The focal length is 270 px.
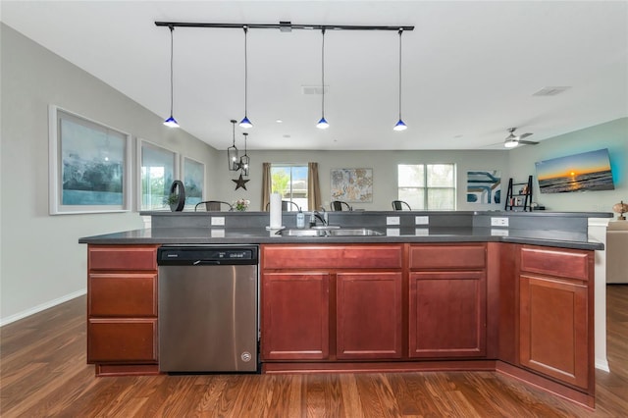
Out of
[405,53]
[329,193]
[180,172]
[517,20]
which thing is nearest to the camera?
[517,20]

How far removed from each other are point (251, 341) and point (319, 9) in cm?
257

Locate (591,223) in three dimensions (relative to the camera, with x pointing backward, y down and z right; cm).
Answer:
(-185, 10, 190)

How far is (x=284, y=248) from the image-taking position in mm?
1770

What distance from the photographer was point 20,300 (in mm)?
2607

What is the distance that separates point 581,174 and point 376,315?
6334mm

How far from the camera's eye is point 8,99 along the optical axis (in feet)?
8.21

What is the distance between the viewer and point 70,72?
309 centimetres

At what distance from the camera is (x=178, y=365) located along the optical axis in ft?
5.71

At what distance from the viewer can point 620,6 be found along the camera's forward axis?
2.12 meters

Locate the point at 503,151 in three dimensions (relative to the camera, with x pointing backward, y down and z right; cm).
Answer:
(-777, -165, 546)

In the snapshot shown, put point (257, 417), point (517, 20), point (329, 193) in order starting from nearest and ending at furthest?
point (257, 417), point (517, 20), point (329, 193)

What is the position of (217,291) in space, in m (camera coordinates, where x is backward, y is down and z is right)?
(-1.74, 0.54, -0.62)

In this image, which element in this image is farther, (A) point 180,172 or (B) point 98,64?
(A) point 180,172

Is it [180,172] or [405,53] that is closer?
[405,53]

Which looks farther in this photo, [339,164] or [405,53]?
[339,164]

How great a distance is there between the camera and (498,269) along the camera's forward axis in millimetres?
1788

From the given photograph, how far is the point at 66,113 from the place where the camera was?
306cm

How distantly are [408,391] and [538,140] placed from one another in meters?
7.40

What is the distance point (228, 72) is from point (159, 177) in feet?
8.74

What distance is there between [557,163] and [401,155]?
3.45 m

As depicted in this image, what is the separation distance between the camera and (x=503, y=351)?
178 cm

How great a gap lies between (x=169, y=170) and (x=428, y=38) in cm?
477
